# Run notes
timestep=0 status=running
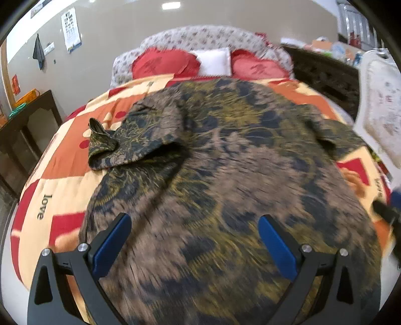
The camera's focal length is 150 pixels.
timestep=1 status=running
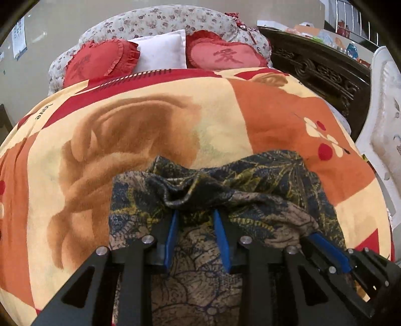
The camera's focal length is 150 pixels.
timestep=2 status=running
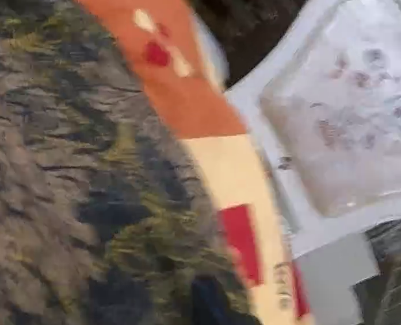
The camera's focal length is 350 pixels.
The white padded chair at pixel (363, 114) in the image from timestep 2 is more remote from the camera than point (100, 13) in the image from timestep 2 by 36 centimeters.
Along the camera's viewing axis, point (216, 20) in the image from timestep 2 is 98 centimeters out.
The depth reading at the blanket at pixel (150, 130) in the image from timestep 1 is 13 centimeters.
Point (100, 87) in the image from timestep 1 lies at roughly 23 centimeters from the camera.
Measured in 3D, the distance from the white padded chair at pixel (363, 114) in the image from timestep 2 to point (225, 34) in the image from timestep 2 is 51 centimeters.
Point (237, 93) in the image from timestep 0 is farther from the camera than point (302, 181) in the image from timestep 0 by 14 centimeters.
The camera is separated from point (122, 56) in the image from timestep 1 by 39 centimeters.
